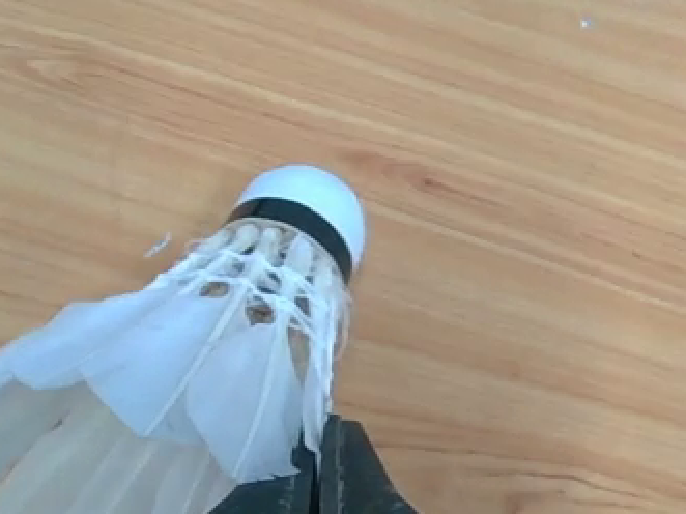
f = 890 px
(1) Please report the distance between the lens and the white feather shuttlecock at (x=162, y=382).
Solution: Close to 129 mm.
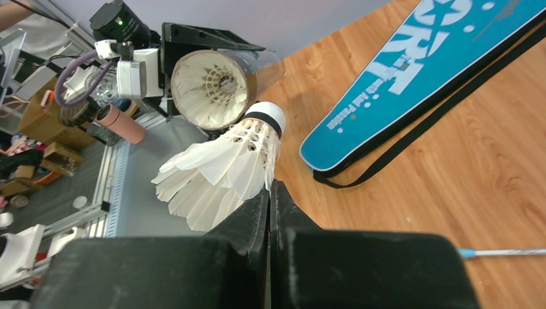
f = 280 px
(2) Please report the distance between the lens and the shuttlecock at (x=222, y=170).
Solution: Close to 132 mm.
